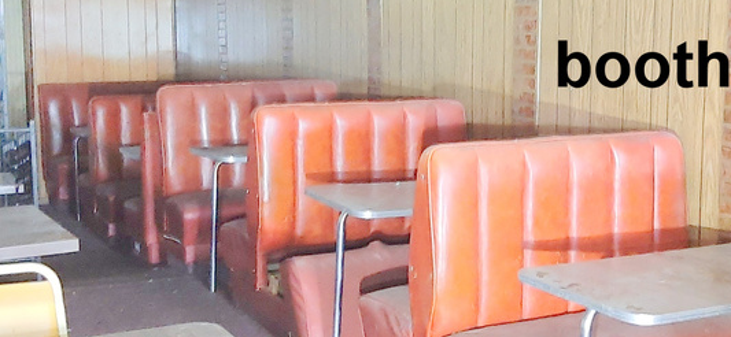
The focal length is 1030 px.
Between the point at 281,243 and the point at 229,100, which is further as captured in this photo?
the point at 229,100

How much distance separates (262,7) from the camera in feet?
25.6

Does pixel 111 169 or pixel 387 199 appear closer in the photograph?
pixel 387 199

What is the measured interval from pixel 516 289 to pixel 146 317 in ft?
7.91

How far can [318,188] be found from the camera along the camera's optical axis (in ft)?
13.3

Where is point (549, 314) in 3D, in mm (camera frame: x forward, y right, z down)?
(3253, 586, 467)

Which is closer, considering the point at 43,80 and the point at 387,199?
the point at 387,199

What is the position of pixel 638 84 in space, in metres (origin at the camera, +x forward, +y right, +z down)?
(4.16, 1.13, -0.35)

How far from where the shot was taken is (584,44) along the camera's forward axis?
448cm

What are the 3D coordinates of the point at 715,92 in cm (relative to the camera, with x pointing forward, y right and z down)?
(377, 132, -29)

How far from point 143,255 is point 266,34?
2292mm

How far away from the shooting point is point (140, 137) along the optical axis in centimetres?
696

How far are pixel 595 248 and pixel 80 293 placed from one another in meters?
3.09

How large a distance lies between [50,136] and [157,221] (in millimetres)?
2462

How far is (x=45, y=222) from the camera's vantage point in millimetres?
3646

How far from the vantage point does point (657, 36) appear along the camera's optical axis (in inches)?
160

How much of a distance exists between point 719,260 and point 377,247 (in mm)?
1742

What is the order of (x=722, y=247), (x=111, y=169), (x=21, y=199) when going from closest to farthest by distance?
(x=722, y=247)
(x=111, y=169)
(x=21, y=199)

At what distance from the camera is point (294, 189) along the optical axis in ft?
14.4

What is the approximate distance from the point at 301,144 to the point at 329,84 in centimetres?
198

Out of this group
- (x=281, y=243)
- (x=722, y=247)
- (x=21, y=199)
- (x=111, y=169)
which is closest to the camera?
(x=722, y=247)

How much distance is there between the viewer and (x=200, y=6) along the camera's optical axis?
29.2 feet

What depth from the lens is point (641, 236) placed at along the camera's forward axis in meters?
3.45
